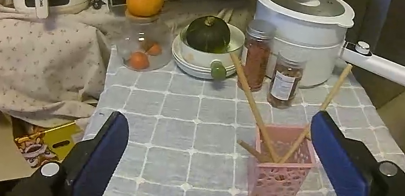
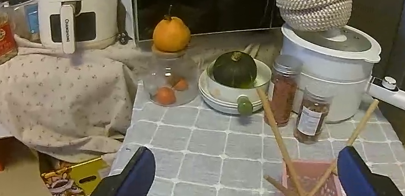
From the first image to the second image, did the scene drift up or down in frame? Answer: down
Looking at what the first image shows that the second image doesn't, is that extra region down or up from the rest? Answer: down
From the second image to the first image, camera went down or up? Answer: down
